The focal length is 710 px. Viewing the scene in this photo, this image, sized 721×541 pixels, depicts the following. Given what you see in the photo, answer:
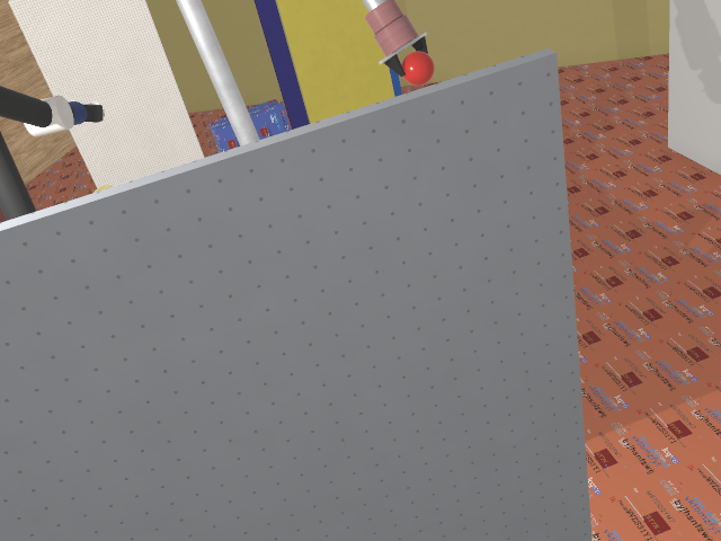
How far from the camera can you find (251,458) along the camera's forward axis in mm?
841

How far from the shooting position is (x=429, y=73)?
1.40 metres

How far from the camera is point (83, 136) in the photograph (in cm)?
249.6

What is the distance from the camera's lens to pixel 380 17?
136.6 cm

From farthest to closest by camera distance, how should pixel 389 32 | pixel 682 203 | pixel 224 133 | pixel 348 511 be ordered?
pixel 682 203 → pixel 224 133 → pixel 389 32 → pixel 348 511

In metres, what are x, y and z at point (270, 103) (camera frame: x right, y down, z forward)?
(-0.202, -0.377, 1.587)

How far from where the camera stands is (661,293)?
2.27m

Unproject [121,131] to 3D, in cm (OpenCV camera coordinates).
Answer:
(-85.6, -49.8, 252.1)

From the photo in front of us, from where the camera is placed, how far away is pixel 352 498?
0.92 meters

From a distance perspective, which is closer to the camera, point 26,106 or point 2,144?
point 2,144

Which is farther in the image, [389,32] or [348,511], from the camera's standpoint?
[389,32]

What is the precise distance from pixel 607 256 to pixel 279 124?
1431 mm

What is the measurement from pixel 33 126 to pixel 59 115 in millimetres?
58

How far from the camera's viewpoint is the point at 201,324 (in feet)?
2.41

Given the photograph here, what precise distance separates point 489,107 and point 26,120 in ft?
3.09

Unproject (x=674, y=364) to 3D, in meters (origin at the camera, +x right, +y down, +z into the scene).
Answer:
(0.893, 0.268, 2.006)

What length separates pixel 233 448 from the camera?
32.51 inches

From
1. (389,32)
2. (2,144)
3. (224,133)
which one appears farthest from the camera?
(224,133)

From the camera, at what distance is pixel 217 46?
130.9 centimetres

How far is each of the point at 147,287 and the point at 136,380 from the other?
113 mm

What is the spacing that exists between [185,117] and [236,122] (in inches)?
49.99

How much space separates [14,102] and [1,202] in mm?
183

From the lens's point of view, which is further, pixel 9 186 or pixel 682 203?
pixel 682 203
